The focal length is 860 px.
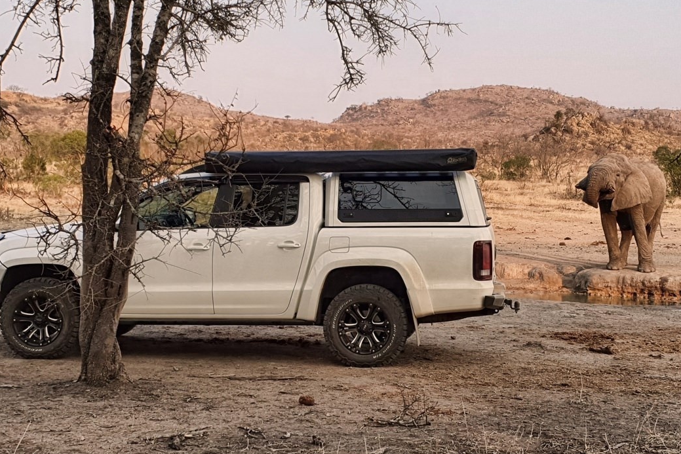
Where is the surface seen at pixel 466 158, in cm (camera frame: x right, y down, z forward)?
(114, -62, 778)

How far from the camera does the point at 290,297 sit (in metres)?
7.91

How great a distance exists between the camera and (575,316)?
446 inches

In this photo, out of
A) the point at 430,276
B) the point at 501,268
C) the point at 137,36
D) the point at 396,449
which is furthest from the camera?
the point at 501,268

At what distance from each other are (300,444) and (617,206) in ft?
35.3

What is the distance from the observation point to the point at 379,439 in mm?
5550

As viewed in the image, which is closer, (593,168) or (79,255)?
(79,255)

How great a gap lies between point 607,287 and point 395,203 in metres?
7.31

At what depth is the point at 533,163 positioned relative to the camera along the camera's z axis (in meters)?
38.0

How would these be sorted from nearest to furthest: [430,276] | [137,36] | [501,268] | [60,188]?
1. [137,36]
2. [430,276]
3. [501,268]
4. [60,188]

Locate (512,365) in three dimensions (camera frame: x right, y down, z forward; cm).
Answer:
(165, 134, 826)

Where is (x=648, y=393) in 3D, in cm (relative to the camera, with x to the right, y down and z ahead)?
(256, 138, 711)

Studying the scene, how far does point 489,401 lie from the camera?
6701 mm

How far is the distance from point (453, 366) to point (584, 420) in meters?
2.17

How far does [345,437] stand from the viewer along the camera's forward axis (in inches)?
221

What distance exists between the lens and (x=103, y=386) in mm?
6675

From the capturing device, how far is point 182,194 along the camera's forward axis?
241 inches

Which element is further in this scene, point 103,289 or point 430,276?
point 430,276

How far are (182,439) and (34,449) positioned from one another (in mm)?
886

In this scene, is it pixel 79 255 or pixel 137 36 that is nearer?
pixel 137 36

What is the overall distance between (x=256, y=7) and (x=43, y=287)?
3223 millimetres

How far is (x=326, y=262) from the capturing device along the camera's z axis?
25.7 feet

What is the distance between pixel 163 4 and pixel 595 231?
52.6 feet
